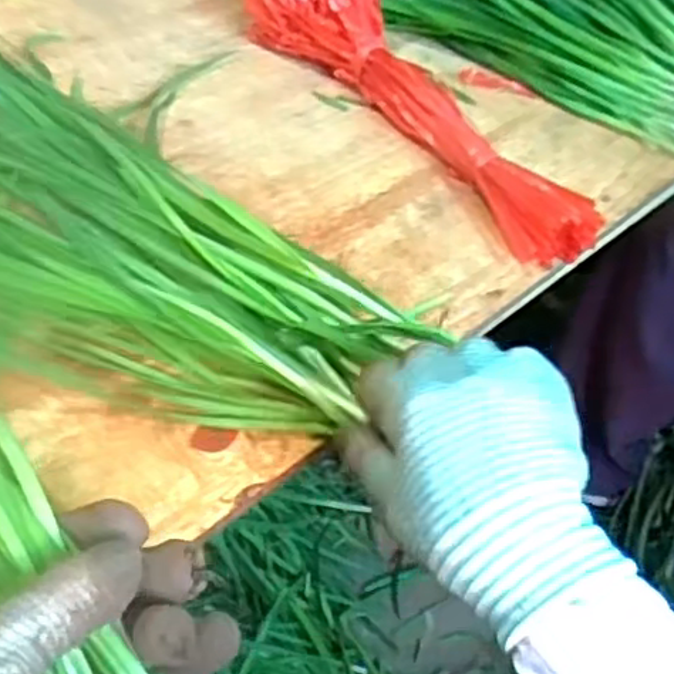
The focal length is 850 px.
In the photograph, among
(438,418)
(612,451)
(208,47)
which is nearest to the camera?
(438,418)

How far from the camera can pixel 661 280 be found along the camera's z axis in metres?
0.943

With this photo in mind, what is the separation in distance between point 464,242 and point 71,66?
0.305m

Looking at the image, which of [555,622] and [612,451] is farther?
[612,451]

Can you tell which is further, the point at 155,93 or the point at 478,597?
the point at 155,93

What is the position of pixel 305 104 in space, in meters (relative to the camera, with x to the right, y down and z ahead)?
(-0.024, -0.169, 0.634)

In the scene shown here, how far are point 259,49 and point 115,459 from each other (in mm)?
412

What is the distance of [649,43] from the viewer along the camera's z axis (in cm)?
70.2

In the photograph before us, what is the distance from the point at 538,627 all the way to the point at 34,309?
0.910 ft

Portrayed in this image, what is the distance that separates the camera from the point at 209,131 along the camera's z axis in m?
0.584

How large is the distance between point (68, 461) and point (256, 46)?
0.422 meters

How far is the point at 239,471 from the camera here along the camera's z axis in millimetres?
387

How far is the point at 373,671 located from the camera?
3.189 ft

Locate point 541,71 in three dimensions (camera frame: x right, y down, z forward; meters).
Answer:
(0.161, -0.209, 0.698)

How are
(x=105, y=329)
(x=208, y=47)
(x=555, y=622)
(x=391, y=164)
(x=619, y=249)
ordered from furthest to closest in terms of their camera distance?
(x=619, y=249), (x=208, y=47), (x=391, y=164), (x=105, y=329), (x=555, y=622)

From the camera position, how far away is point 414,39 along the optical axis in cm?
74.1

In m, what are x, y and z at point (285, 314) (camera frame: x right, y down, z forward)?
(-0.027, -0.011, 0.435)

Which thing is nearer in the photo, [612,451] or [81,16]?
[81,16]

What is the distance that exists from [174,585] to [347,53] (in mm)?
462

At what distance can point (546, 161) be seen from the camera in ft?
2.109

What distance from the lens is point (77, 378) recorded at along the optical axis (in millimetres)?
406

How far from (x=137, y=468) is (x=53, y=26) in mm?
418

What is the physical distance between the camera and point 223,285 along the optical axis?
0.442 metres
